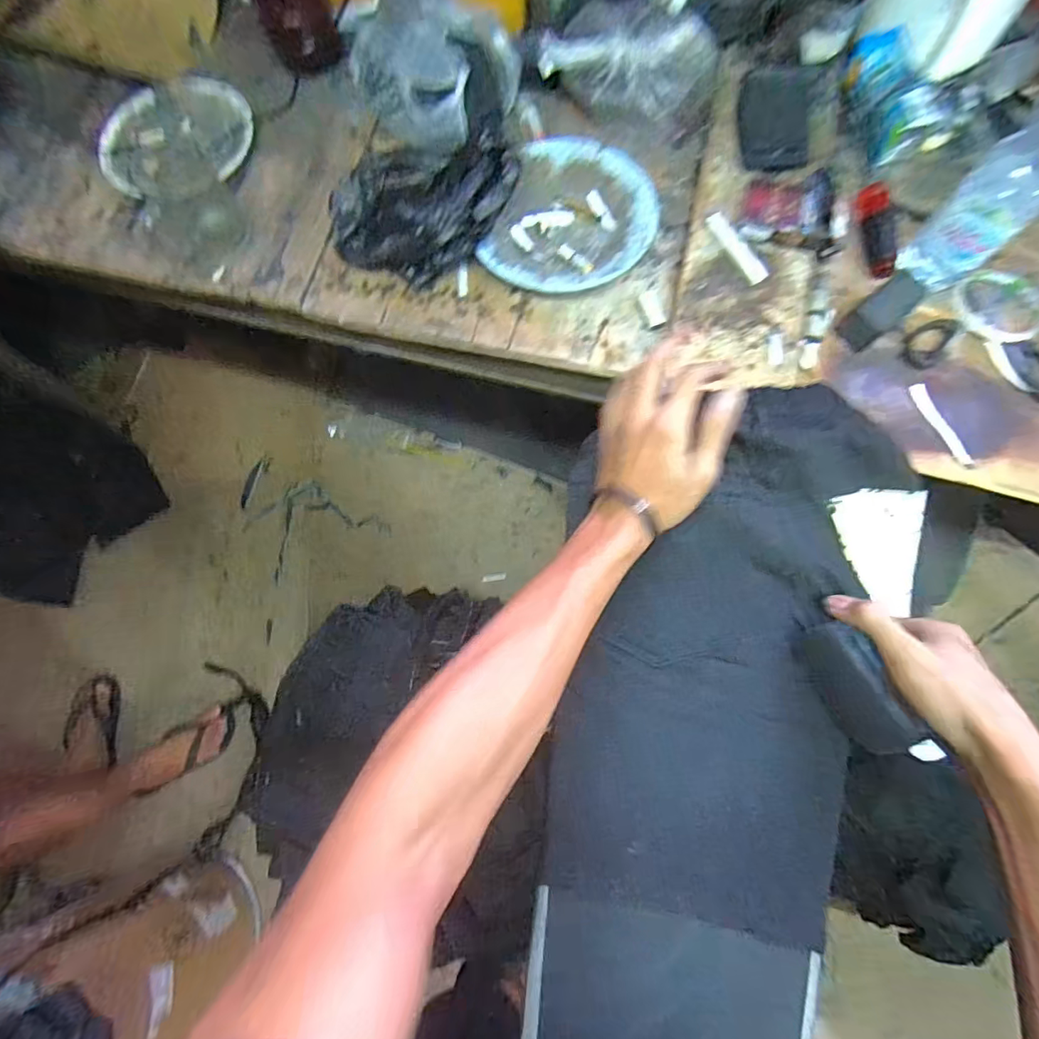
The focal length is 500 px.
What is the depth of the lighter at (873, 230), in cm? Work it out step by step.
Opposite edges: (868, 184), (886, 278)
Physical size ≈ 9.8 cm
Size in the image = √((886 − 868)² + (278 − 184)²) = 96 px
Depth = focal length × physical size / size in the image = 500 × 9.8 / 96 = 51.0 cm
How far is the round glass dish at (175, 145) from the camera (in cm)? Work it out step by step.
Opposite edges: (98, 138), (254, 138)
Physical size ≈ 18.3 cm
Size in the image = 254 − 98 = 156 px
Depth = focal length × physical size / size in the image = 500 × 18.3 / 156 = 58.7 cm
